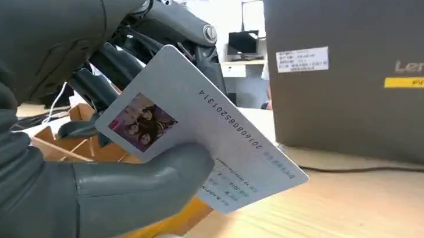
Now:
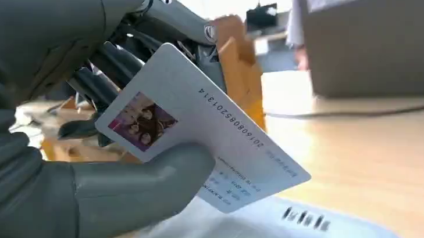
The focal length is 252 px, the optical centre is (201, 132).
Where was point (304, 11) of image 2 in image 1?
[273, 69]
